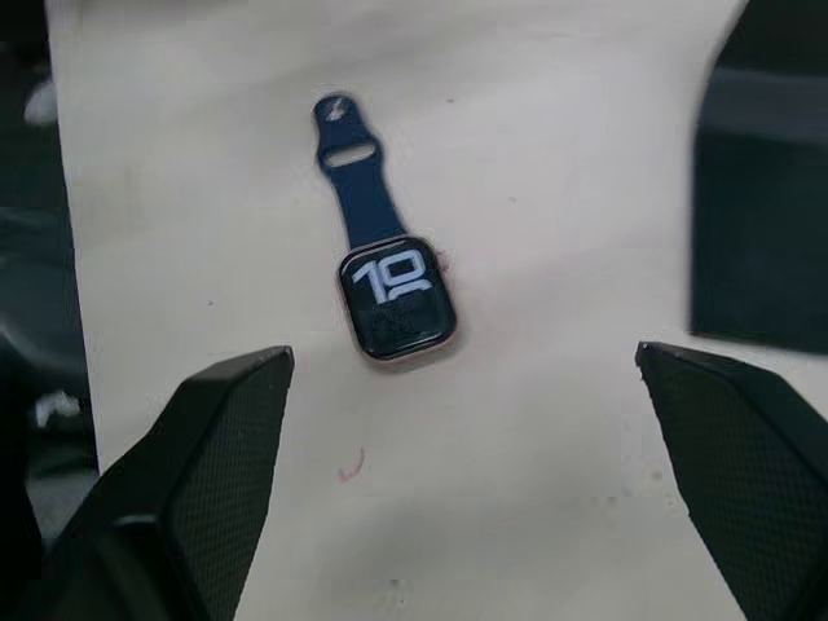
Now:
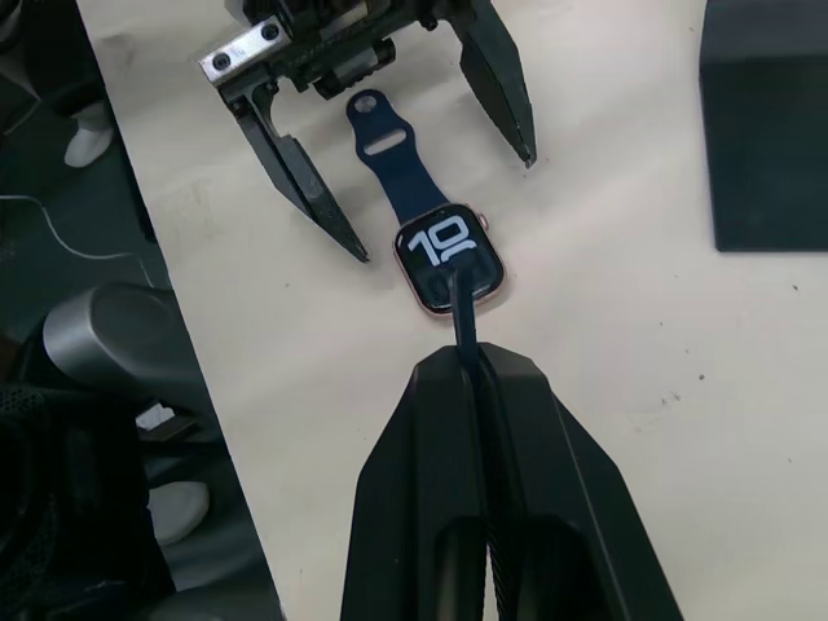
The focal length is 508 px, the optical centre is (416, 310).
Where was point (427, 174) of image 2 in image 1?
[390, 198]
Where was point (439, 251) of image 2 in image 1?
[387, 287]
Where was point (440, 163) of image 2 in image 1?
[406, 189]
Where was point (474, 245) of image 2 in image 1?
[427, 286]
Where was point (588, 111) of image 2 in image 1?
[573, 160]
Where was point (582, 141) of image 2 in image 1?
[563, 191]
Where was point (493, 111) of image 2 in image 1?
moved
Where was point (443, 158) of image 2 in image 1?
[410, 184]
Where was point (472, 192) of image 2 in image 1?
[436, 226]
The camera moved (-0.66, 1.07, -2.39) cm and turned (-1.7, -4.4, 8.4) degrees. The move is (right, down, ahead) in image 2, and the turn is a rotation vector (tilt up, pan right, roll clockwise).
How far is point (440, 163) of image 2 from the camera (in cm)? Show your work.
In image 1: (406, 189)
Lens distortion: small
With the camera's turn undone = (406, 189) rotated by (1.7, 4.4, -8.4) degrees = (426, 173)
Disparity in x = 426 - 440 = -14 px
Pixels from centre = 426 - 416 = 10 px
Depth = (focal length · move right - pixels from centre · move ahead) / disparity = (508 · (-0.66) - 10 · (-2.39)) / (-14) = (-335.28 - (-23.9)) / (-14) = -311.38 / (-14) = 22.2 cm
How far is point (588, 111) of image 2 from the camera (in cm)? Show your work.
In image 1: (573, 160)
Lens distortion: small
With the camera's turn undone = (573, 160) rotated by (1.7, 4.4, -8.4) degrees = (593, 114)
Disparity in x = 593 - 588 = 5 px, too small to triangulate
Depth ≈ 21.7 cm
